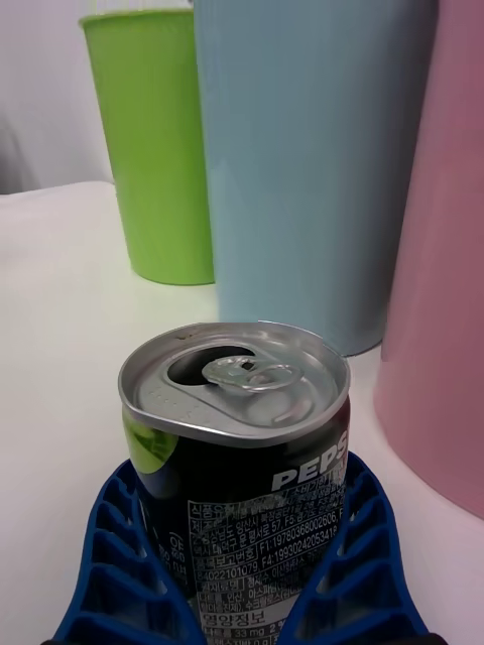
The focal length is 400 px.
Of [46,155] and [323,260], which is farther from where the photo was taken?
[46,155]

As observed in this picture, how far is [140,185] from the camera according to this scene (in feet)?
1.180

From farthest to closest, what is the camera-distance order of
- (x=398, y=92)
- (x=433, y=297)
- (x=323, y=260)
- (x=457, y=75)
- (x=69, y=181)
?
1. (x=69, y=181)
2. (x=323, y=260)
3. (x=398, y=92)
4. (x=433, y=297)
5. (x=457, y=75)

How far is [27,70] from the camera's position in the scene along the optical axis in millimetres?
982

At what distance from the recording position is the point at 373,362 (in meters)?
0.290

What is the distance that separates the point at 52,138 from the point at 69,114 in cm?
17.8

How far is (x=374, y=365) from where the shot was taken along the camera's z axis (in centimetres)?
28.7

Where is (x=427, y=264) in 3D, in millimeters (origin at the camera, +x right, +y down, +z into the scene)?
(81, -26, 169)

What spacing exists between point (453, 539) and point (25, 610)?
0.184 metres

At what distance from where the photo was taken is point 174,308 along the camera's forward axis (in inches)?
14.48

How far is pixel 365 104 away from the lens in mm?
202

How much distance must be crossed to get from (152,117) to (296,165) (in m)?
0.161

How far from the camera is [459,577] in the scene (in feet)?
0.534

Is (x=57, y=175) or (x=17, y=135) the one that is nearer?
(x=57, y=175)

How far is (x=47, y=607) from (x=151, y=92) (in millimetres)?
333

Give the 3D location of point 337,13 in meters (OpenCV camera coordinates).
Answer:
(0.046, -0.145, 0.182)

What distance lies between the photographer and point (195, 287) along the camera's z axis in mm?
405
